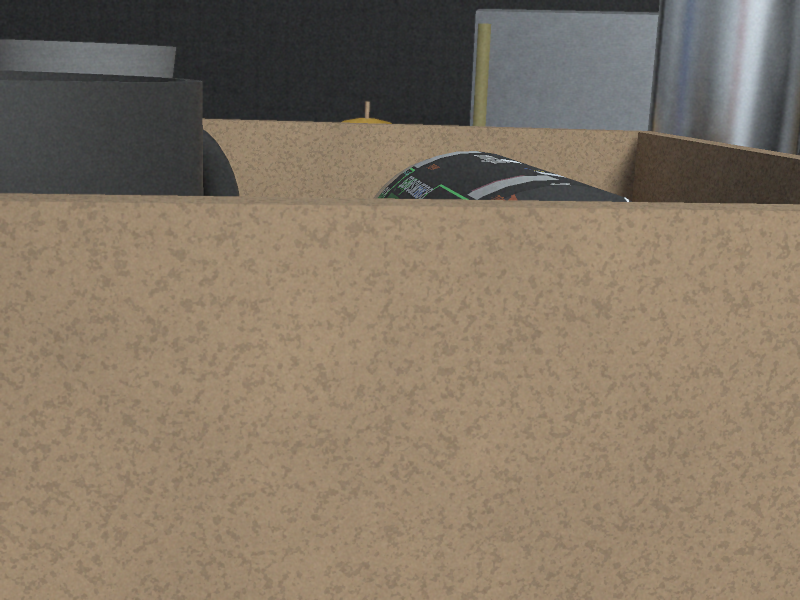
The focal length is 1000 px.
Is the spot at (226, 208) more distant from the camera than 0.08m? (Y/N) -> Y.
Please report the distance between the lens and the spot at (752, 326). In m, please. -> 0.151m.
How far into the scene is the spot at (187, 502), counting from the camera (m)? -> 0.142m.
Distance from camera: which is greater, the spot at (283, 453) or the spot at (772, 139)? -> The spot at (772, 139).
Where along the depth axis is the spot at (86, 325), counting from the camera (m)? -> 0.134m.
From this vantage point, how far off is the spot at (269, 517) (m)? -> 0.145m.
